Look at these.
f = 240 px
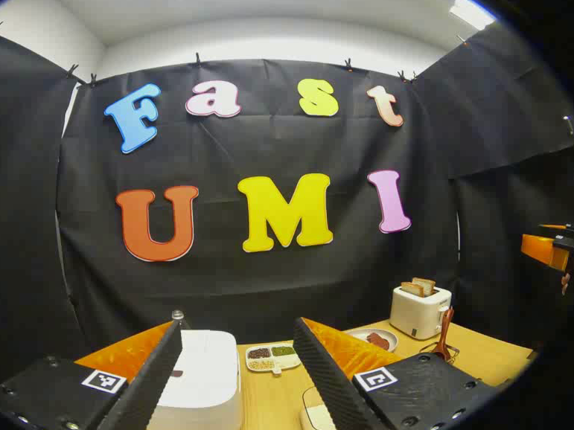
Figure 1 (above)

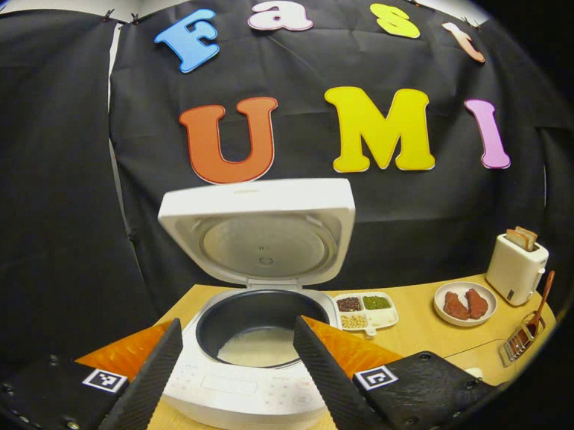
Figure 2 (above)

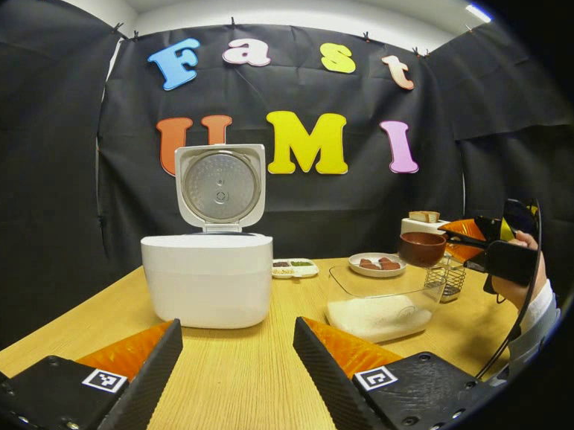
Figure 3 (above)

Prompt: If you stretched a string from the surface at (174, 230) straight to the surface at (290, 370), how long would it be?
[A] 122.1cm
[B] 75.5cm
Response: B

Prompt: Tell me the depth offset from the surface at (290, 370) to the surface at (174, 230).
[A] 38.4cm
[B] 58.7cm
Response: B

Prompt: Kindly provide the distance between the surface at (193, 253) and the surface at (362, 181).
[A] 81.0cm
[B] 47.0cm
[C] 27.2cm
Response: A

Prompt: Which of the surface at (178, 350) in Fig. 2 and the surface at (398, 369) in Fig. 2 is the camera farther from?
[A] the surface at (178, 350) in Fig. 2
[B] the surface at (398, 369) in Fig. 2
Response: A

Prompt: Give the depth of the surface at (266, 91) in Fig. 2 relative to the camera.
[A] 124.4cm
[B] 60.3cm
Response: B

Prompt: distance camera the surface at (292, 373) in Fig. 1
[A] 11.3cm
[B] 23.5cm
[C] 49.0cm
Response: C

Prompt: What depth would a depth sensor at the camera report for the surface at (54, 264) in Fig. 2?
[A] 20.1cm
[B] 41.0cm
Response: B

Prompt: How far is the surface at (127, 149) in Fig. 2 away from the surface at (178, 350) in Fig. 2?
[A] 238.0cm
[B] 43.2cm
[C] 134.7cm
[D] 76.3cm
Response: D

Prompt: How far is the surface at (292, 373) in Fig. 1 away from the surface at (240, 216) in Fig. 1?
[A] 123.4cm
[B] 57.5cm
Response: B

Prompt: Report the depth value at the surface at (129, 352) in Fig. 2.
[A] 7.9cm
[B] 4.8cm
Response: A

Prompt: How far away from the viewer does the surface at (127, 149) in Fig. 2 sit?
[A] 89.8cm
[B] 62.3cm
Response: B

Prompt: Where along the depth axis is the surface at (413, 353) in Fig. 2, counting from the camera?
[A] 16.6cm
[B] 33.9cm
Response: B

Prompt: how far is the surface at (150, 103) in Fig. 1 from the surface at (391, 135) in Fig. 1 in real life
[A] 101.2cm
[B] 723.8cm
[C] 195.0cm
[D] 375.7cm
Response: A

